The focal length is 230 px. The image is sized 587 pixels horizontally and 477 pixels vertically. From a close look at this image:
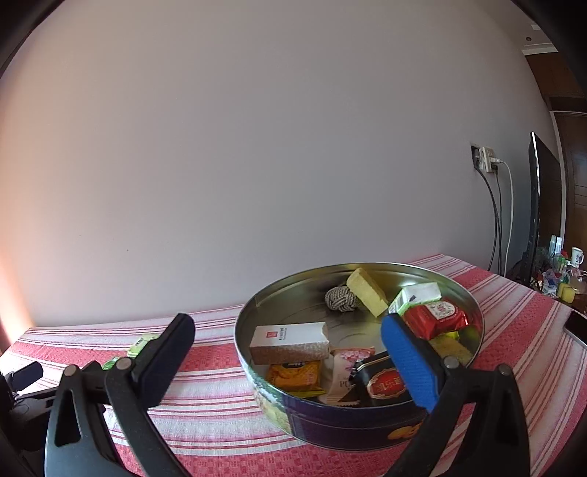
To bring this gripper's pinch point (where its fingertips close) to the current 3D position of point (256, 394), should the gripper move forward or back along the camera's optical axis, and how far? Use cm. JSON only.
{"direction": "forward", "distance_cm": 3.1}

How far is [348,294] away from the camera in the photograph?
30.0cm

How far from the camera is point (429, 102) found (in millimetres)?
383

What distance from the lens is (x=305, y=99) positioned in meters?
0.332

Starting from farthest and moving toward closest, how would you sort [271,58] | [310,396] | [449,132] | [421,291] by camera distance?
1. [449,132]
2. [271,58]
3. [421,291]
4. [310,396]

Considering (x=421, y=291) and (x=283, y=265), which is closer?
(x=421, y=291)

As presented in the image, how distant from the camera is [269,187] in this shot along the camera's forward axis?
0.360 meters

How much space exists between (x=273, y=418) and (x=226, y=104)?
424 millimetres

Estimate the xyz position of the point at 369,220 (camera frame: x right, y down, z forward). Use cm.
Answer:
(16.1, -5.8, 41.5)

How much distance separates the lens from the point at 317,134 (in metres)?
0.353

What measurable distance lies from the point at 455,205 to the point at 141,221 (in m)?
0.716

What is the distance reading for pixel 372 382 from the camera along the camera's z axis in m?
0.124

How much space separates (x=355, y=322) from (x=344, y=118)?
1.148 feet

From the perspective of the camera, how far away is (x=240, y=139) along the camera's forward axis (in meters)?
0.330

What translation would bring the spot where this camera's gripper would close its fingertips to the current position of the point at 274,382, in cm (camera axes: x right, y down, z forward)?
(-1.2, 8.0, 4.6)

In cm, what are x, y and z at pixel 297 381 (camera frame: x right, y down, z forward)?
(0.9, 11.5, 17.5)

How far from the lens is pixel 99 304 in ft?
1.102

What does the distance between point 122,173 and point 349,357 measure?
432 mm

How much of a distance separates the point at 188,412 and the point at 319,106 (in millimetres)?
481

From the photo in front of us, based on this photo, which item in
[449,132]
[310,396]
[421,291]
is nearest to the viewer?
[310,396]

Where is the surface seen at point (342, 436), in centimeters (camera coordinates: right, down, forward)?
(3.7, 12.4, 10.9)

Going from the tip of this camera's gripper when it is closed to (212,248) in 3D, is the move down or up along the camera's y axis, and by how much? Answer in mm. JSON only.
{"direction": "up", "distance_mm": 39}

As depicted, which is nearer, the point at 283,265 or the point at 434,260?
the point at 283,265

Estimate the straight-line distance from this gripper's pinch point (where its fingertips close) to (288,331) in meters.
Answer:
0.096

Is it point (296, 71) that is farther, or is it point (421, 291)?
point (296, 71)

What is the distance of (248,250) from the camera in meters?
0.378

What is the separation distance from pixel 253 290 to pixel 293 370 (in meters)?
0.223
